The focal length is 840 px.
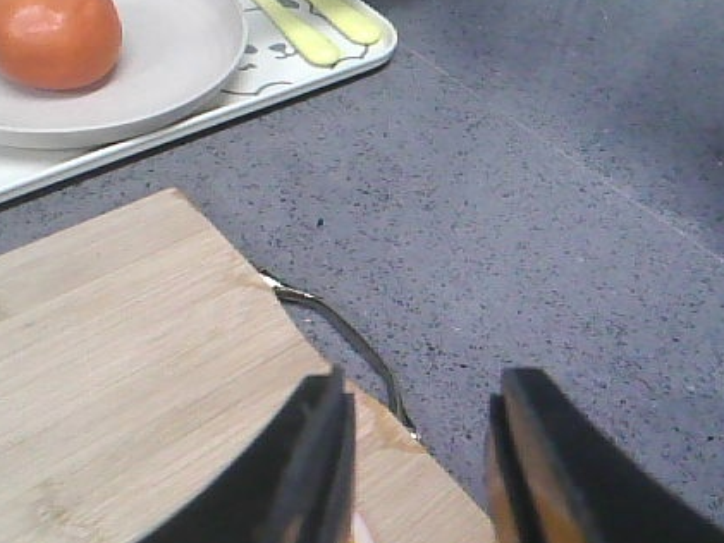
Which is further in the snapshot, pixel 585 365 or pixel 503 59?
pixel 503 59

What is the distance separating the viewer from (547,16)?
60.4cm

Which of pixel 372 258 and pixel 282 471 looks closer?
pixel 282 471

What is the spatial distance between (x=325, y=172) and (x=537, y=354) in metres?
0.156

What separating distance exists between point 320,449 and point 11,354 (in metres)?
0.281

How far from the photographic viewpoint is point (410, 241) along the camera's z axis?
43.2cm

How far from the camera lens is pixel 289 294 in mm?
392

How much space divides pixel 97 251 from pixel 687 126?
364mm

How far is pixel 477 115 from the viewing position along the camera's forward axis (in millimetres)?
511

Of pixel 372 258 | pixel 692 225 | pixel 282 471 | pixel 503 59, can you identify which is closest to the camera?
pixel 282 471

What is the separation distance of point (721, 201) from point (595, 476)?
0.435 metres

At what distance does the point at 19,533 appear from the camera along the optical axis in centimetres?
30.0

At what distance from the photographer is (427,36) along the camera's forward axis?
570mm

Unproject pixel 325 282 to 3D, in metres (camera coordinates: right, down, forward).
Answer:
(-0.017, 0.005, 0.408)

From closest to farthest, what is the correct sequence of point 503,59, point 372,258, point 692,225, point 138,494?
point 138,494, point 372,258, point 692,225, point 503,59

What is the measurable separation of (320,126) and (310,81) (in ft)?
0.094

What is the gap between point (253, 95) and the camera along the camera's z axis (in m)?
0.499

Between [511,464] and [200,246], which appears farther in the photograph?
[200,246]

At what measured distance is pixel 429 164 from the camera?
0.476m

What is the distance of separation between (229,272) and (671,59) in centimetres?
37.2

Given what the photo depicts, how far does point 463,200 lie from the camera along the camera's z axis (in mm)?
456

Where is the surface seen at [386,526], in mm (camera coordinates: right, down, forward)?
(9, 92, 310)

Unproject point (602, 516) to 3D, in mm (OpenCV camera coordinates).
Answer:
(22, 23, 78)
